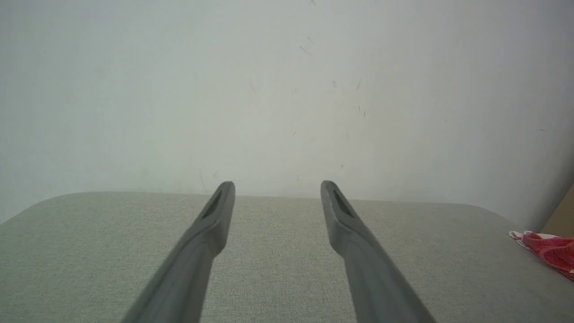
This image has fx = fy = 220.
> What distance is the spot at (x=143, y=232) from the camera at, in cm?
About 32.9cm
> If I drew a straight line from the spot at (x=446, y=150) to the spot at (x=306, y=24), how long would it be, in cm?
About 55.6cm
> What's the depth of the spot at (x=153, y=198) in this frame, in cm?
About 43.2cm
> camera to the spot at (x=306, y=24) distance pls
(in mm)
About 487mm
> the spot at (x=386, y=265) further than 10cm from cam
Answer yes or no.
No
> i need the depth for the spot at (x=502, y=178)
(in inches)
About 29.4in
